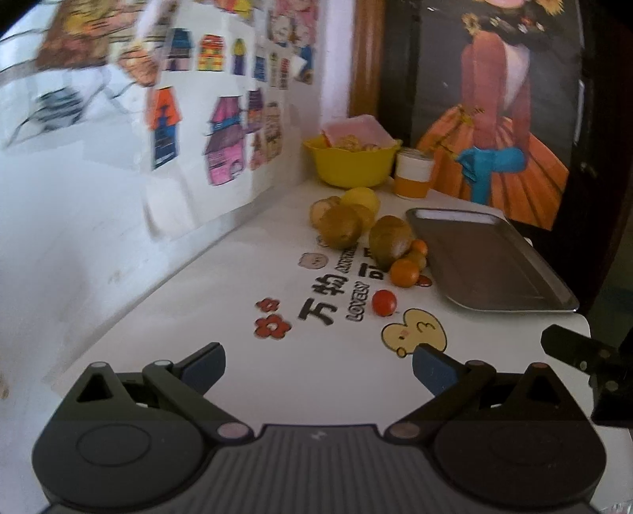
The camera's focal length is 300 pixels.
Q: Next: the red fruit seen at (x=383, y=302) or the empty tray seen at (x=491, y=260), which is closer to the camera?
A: The red fruit
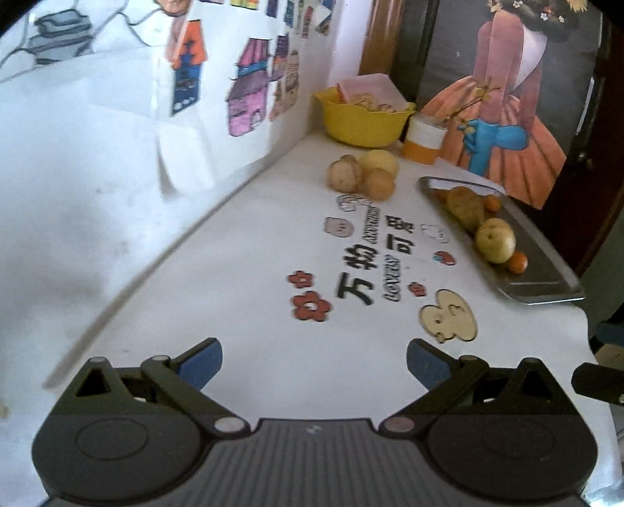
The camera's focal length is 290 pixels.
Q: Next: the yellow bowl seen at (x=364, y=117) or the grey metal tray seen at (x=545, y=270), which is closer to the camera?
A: The grey metal tray
